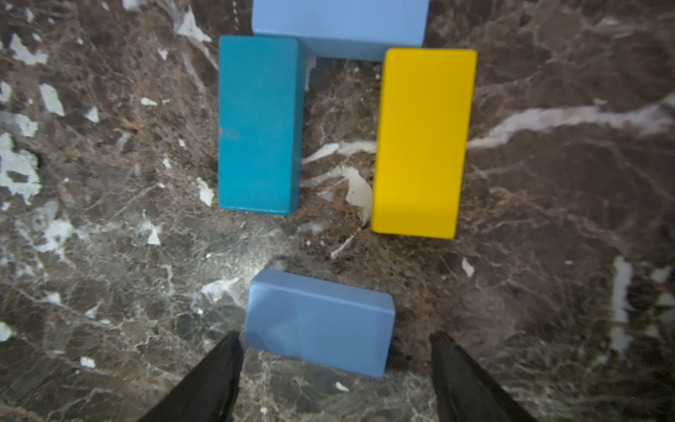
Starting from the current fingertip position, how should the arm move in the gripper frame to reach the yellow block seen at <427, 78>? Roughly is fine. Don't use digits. thirty-one millimetres right; ninety millimetres up; thirty millimetres forward
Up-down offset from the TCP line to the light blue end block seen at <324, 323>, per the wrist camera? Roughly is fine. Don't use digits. eight millimetres up
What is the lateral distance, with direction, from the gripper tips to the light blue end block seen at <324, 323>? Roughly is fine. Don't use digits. five millimetres left
